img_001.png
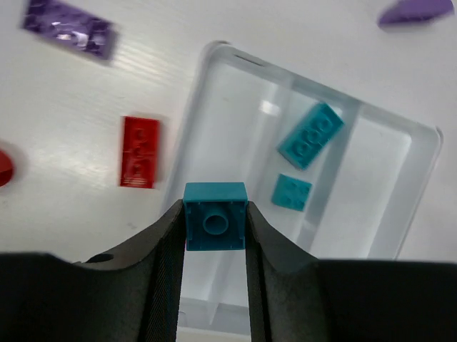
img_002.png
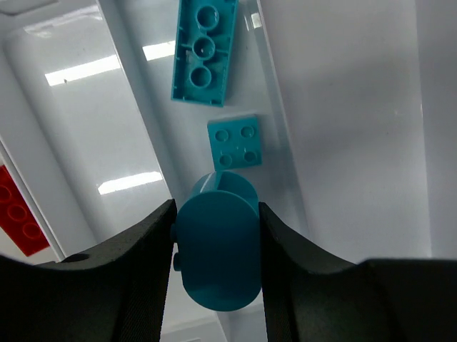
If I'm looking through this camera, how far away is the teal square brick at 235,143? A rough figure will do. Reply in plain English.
It's 18 cm away.
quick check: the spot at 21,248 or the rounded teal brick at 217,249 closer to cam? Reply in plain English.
The rounded teal brick at 217,249, I think.
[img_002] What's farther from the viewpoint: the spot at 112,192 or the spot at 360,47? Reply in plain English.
It would be the spot at 112,192.
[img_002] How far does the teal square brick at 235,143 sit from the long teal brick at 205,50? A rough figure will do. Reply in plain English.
Around 6 cm, point to point.
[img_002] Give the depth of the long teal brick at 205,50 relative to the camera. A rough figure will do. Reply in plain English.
The depth is 16 cm.
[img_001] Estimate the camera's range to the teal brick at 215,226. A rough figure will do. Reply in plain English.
Looks like 14 cm.
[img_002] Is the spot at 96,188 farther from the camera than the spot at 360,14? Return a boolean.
true
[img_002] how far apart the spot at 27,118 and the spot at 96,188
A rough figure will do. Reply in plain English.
It comes to 6 cm.
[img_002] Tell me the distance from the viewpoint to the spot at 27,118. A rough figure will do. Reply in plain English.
Maybe 18 cm.
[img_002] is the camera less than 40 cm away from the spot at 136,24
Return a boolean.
true
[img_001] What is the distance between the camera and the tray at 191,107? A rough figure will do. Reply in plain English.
27 cm from the camera.
